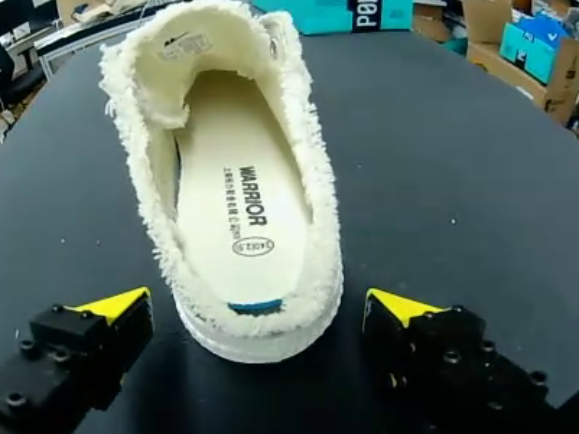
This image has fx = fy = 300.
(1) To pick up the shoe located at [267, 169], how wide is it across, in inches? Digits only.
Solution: 3.0
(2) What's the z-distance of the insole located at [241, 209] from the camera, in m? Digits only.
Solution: 0.143
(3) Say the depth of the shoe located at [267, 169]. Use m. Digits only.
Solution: 0.159
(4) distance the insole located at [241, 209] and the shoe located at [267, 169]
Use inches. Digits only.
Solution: 1.1
